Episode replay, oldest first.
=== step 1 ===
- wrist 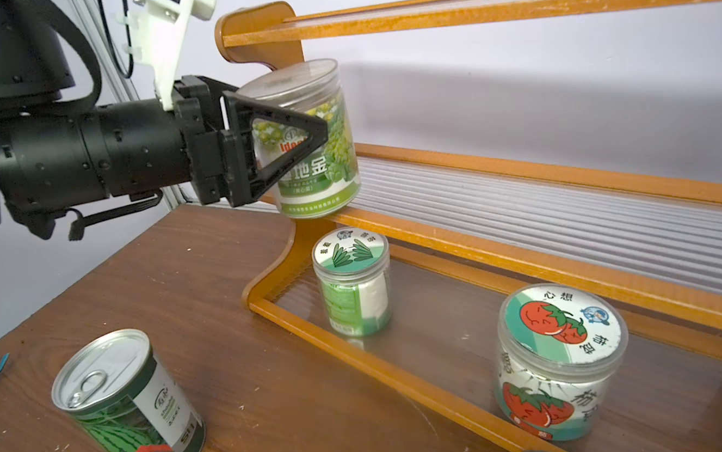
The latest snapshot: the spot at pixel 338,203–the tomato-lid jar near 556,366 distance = 19.9 centimeters
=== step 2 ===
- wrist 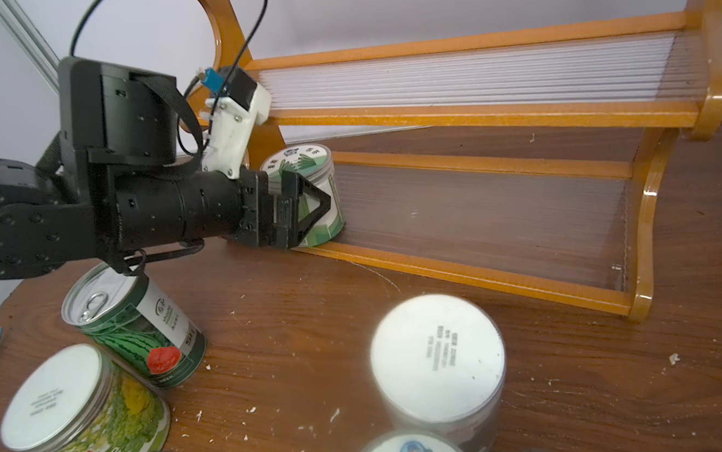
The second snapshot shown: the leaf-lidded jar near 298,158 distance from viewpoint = 42.5 centimeters
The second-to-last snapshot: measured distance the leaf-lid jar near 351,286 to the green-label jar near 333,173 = 11.6 centimeters
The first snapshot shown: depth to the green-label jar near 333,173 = 30.9 centimeters
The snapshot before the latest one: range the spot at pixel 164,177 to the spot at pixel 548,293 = 30.7 centimeters
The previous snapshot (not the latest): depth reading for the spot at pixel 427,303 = 45.0 centimeters
